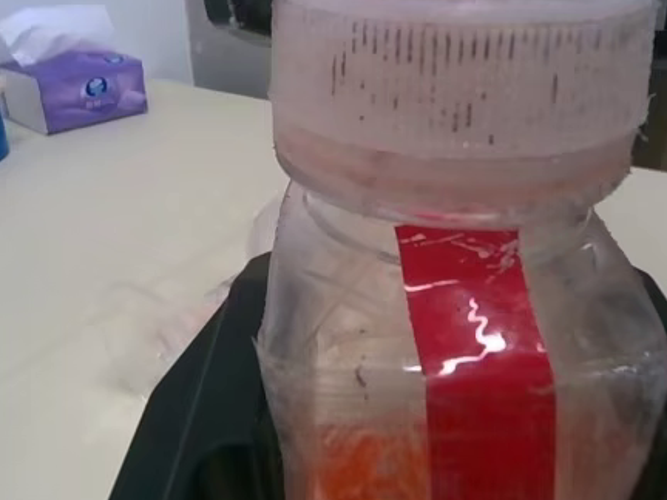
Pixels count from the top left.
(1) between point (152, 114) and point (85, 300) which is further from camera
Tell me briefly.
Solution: Point (152, 114) is further away.
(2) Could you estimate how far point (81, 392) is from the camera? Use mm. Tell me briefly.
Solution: Maybe 309 mm.
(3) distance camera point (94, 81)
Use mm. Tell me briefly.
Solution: 671 mm, roughly.
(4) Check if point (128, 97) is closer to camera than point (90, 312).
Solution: no
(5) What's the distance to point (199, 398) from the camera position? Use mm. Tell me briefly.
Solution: About 64 mm.
